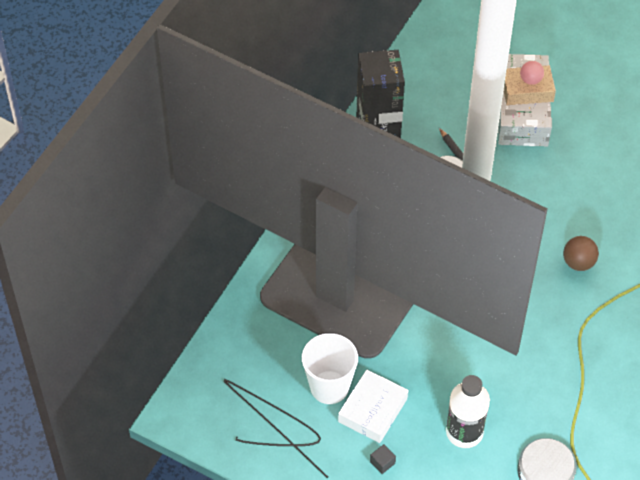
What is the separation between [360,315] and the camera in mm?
2662

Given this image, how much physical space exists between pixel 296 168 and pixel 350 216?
0.108 meters

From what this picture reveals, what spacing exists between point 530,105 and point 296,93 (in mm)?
641

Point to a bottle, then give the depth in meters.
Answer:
(467,412), 2.458 meters

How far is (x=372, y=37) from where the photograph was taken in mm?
3400

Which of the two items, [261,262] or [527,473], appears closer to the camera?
[527,473]

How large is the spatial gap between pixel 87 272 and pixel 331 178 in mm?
413

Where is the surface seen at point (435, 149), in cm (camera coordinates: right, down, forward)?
(19.5, -15.3, 285.5)

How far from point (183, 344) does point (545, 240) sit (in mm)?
745

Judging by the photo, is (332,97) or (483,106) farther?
(332,97)

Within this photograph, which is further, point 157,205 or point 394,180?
point 157,205

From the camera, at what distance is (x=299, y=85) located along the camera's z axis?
310.9cm

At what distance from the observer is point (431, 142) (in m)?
2.863

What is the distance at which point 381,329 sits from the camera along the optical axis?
2648 mm

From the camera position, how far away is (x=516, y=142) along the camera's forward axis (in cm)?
285.3

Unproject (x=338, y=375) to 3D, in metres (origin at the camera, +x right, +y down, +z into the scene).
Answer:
(0.029, 0.209, 2.609)

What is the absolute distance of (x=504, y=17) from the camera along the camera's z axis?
2216mm

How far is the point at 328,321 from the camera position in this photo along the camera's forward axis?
2656 millimetres
